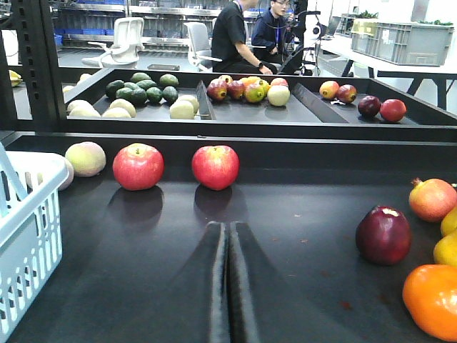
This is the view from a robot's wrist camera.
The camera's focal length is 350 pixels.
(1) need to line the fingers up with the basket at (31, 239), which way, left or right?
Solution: left
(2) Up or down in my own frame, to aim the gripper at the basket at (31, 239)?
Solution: down
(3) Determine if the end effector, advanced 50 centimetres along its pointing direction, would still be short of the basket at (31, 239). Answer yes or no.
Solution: no
